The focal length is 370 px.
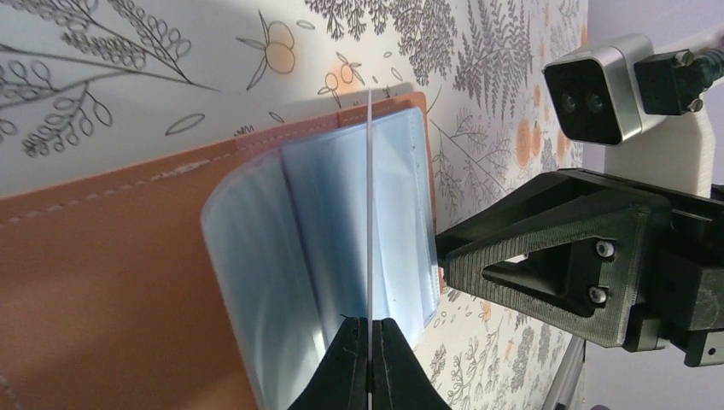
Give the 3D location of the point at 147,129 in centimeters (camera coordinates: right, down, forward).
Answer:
(-4.9, -1.7, 8.3)

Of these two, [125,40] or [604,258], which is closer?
[125,40]

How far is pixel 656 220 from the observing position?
14.3 cm

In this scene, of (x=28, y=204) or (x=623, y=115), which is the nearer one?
(x=28, y=204)

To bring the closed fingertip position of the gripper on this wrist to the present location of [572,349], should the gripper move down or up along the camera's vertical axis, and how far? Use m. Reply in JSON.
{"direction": "down", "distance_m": 0.198}

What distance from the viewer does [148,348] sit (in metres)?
0.086

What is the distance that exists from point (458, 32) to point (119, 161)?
183mm

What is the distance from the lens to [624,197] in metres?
0.148

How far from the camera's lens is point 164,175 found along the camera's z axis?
3.42 inches

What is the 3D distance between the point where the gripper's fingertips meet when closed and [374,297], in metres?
0.041

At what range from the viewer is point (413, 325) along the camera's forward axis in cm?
16.0

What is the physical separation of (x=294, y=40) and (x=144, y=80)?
4.8cm

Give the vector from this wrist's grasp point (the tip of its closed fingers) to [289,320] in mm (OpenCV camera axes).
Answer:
(-24, 1, 18)

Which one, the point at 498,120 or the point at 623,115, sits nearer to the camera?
the point at 623,115

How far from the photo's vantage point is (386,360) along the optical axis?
0.069m

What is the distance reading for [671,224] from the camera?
0.147 m

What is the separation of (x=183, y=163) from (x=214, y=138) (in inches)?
0.41

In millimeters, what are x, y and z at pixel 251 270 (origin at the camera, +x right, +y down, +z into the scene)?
(-31, 18, 101)

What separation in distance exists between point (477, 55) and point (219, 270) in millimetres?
198

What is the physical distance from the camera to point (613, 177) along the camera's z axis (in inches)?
7.31

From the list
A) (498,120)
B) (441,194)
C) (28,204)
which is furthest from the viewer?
(498,120)

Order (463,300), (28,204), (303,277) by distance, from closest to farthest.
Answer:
(28,204) < (303,277) < (463,300)

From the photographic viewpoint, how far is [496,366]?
0.292 m

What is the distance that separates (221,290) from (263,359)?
0.025m

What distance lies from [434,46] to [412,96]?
0.110 ft

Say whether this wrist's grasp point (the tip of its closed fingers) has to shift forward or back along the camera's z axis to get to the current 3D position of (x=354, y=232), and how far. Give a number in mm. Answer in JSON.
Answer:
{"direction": "forward", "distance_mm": 30}

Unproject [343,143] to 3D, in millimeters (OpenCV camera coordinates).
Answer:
(-6, -20, 121)
